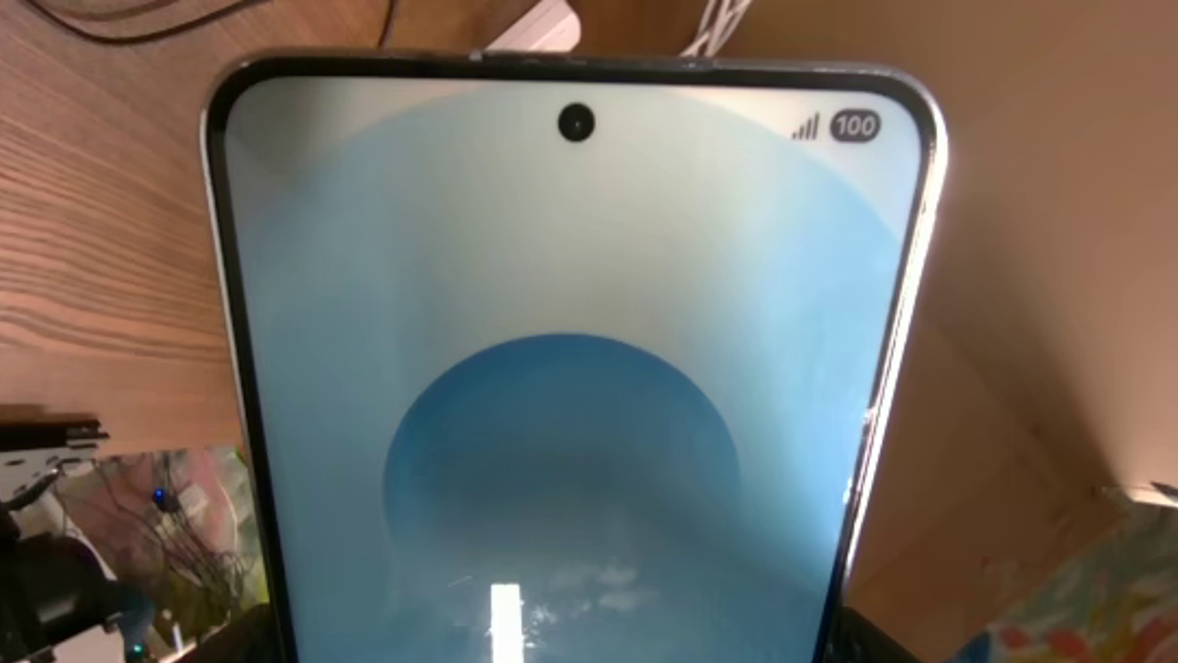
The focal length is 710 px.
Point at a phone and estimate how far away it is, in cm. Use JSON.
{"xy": [568, 257], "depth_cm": 7.2}
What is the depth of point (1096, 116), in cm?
48.9
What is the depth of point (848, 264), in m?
0.073
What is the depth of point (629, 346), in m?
0.075
